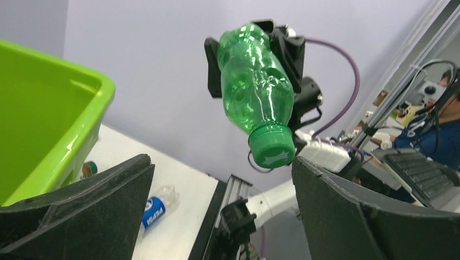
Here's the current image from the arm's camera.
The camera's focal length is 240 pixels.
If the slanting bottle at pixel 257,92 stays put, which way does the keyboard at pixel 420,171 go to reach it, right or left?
left
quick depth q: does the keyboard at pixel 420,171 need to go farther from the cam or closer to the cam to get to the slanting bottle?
closer
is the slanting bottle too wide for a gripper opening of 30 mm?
yes
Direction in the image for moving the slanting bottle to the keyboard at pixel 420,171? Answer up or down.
down
